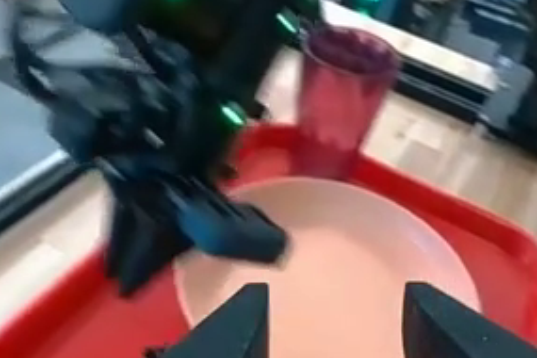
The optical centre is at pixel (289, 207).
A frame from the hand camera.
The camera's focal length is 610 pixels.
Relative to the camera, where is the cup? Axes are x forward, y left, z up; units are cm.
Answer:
51.1, -5.1, 10.9
